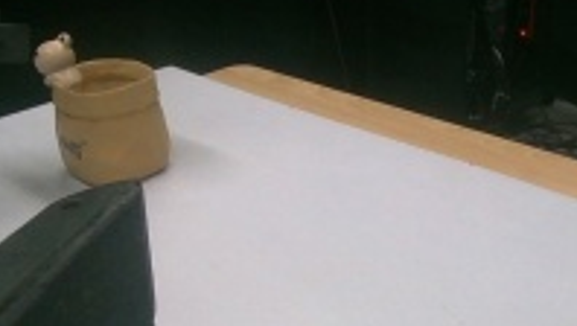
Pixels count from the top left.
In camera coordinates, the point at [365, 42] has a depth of 63.7 inches.
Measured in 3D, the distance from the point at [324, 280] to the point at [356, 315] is 1.5 inches.
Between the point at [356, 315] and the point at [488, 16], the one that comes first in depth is the point at [356, 315].
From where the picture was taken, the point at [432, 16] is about 62.9 inches away.
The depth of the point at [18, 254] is 3.0 inches.
